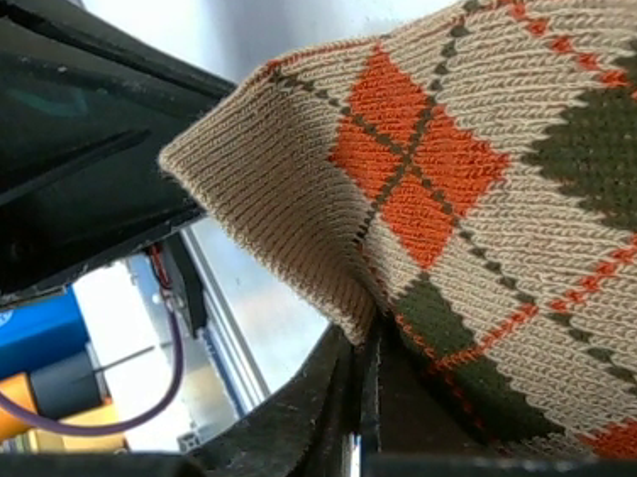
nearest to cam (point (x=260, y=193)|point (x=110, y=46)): Point (x=260, y=193).
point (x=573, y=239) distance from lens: 77 mm.
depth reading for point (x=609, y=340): 78 mm.
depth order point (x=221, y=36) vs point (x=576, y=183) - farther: Point (x=221, y=36).
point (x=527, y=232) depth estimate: 85 mm.
